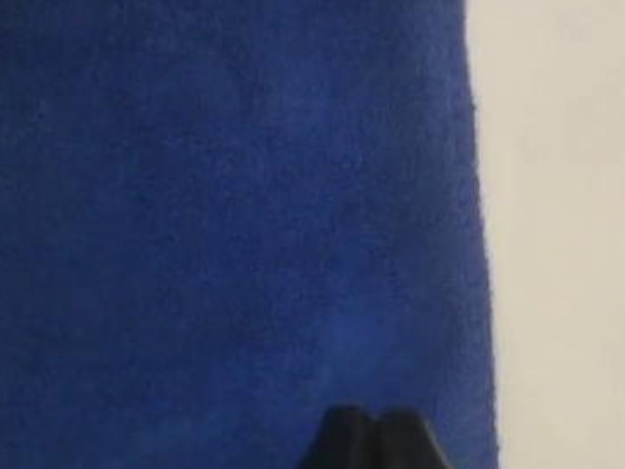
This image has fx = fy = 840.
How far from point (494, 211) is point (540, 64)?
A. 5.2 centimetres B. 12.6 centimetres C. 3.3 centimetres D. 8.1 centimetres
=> C. 3.3 centimetres
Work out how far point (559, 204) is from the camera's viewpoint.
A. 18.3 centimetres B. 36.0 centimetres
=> A. 18.3 centimetres
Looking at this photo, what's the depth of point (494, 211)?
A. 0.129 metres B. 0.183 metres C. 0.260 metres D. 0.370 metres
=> B. 0.183 metres
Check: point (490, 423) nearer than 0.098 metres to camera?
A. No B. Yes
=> A. No
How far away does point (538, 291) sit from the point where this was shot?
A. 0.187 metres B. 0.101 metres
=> A. 0.187 metres
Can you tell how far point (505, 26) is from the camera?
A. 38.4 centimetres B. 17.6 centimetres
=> B. 17.6 centimetres
